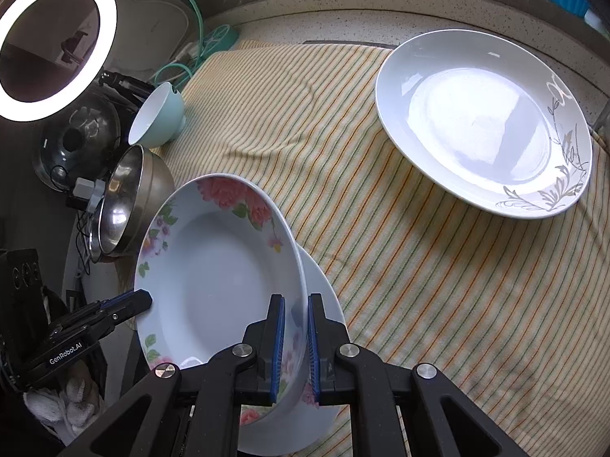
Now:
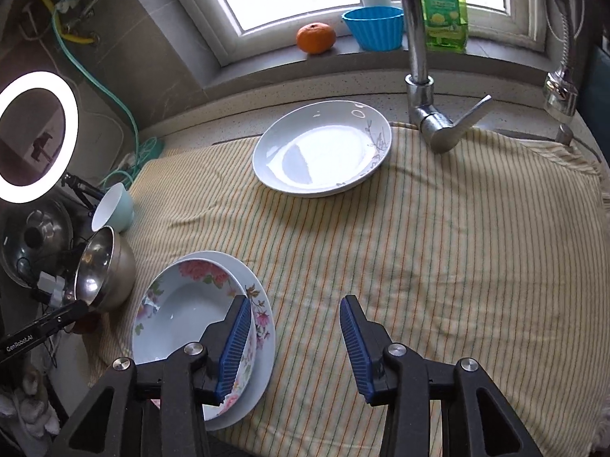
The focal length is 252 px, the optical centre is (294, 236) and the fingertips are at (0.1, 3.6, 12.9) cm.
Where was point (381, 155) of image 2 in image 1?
[571, 176]
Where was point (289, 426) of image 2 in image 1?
out of view
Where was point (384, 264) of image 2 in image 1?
[514, 351]
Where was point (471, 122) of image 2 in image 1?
out of view
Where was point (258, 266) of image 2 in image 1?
[349, 275]
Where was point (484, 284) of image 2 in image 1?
[573, 409]
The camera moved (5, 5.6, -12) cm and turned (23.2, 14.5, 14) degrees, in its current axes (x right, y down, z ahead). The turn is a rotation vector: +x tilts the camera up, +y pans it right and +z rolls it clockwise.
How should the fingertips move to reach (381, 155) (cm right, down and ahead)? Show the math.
In image 1: (571, 176)
Lens distortion: too large to triangulate
Estimated depth ≈ 26.5 cm
Right of the camera ≈ 9.8 cm
Down from the camera ≈ -9.3 cm
Offset = (right, down, depth) - fingertips = (9.8, -9.3, 26.5) - (0.1, 3.6, 12.9) = (9.7, -12.9, 13.6) cm
Between the fingers? no
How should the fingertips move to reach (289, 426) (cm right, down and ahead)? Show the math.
In image 1: out of view, so can't triangulate
Estimated depth ≈ 18.8 cm
Right of the camera ≈ -0.5 cm
Down from the camera ≈ 17.9 cm
Offset = (right, down, depth) - fingertips = (-0.5, 17.9, 18.8) - (0.1, 3.6, 12.9) = (-0.6, 14.3, 5.9) cm
Between the fingers? no
